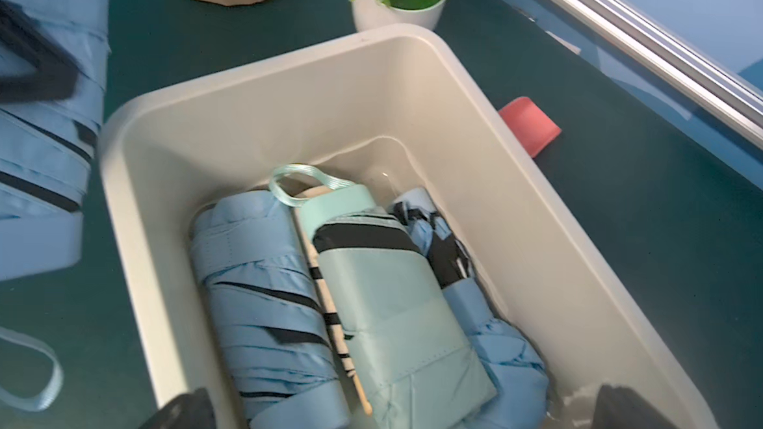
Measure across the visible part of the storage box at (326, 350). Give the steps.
True size ≈ 23.6 cm
Endpoints: (155, 394), (615, 276)
Apparent size = sqrt((615 - 155)^2 + (394 - 276)^2) = 475 px
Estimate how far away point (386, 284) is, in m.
0.27
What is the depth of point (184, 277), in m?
0.26
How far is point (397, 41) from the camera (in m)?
0.31
